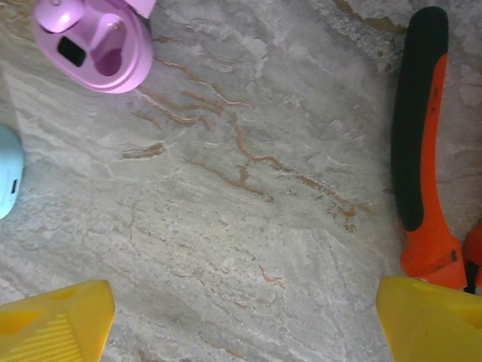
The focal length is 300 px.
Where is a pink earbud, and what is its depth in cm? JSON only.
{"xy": [56, 15], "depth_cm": 12.4}
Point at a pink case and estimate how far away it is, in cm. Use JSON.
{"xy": [106, 53], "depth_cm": 12.9}
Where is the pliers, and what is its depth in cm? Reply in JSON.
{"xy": [434, 258], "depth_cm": 10.9}
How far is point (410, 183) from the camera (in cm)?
11.2
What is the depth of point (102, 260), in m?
0.162
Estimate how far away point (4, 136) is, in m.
0.154
